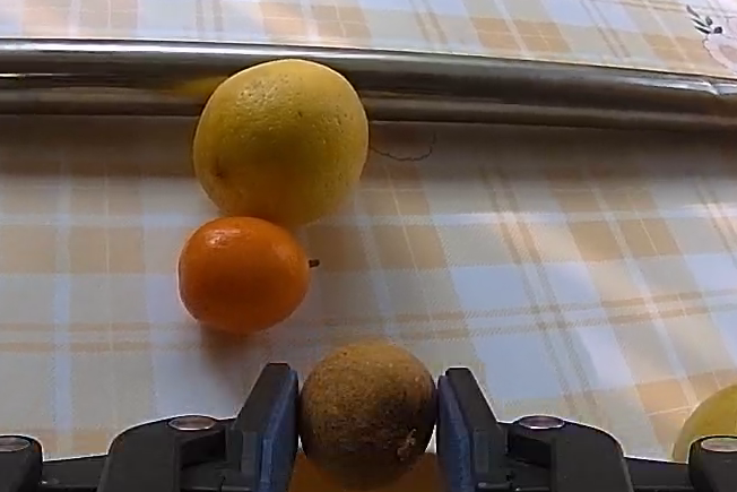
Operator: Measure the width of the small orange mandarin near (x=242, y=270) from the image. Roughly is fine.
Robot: 4 cm
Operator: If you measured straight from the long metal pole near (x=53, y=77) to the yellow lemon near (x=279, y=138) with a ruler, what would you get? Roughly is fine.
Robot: 9 cm
